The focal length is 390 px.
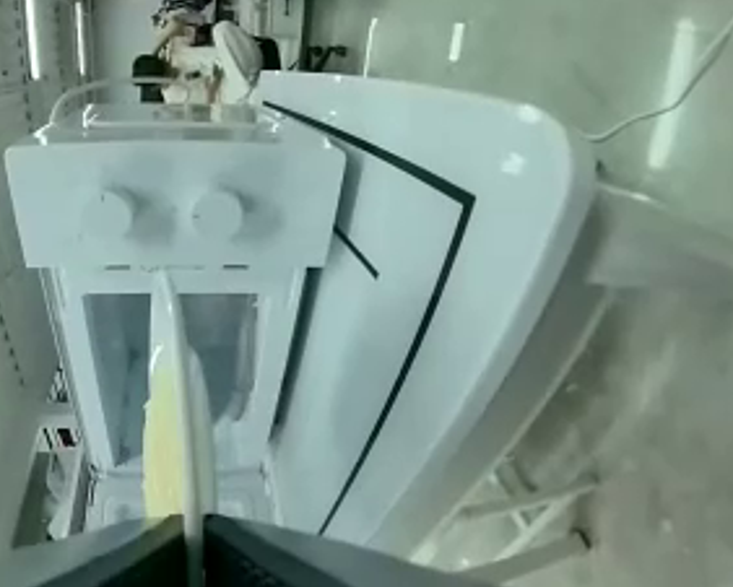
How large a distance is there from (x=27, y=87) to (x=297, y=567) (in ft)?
17.22

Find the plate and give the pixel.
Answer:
(172, 388)

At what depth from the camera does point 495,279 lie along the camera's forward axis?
7.42 inches

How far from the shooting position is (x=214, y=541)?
0.08 m

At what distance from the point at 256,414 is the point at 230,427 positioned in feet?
0.40

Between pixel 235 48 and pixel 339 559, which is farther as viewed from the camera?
pixel 235 48

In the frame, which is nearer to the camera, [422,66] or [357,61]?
[422,66]

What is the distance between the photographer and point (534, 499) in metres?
0.80

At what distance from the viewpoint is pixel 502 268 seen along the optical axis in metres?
0.18

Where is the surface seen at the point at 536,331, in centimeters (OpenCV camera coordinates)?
(7.7, 1.6, 18.6)

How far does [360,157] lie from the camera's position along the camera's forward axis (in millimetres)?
297

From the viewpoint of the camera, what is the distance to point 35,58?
288.0cm

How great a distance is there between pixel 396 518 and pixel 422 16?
185.5 cm

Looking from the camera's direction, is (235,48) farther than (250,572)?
Yes

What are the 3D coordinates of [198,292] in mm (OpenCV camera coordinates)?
(-140, -3, 315)

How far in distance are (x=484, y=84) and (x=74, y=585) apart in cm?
158.7

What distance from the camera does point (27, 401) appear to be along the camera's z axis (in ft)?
9.88

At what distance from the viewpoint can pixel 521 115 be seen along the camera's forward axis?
0.17 metres
